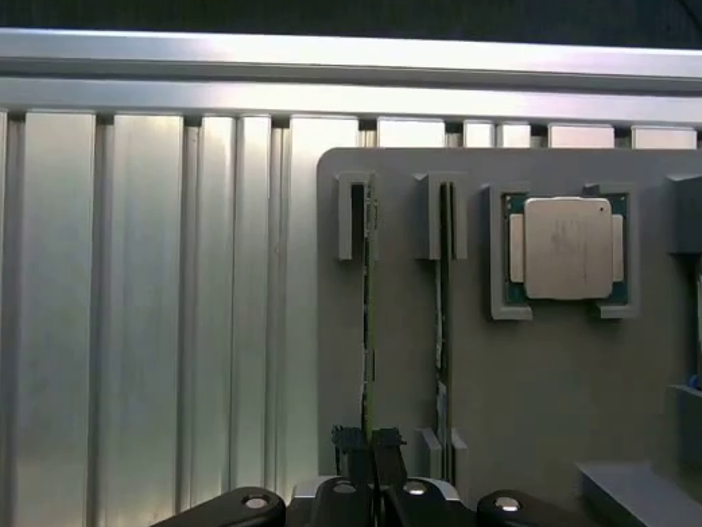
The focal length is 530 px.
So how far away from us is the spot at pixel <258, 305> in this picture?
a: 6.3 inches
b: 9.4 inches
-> b
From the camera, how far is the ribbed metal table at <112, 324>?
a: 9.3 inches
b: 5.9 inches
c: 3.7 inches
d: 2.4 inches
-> a
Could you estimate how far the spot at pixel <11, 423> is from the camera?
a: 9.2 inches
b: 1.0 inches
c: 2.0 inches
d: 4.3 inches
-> a
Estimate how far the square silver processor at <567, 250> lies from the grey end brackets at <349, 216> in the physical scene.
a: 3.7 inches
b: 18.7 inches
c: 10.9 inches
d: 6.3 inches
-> a
